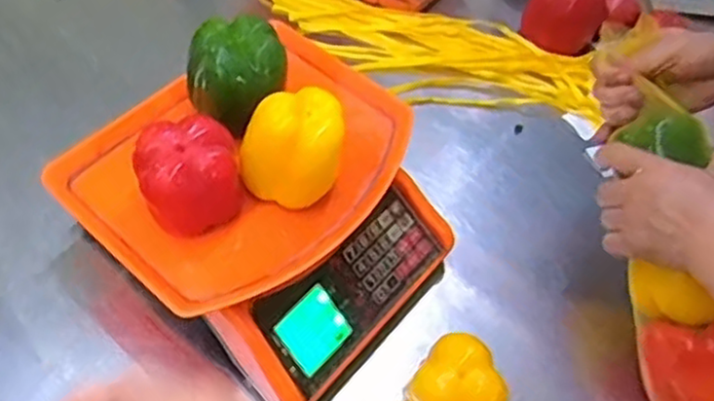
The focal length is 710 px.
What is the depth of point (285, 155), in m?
0.532
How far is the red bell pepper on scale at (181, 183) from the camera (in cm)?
55.6
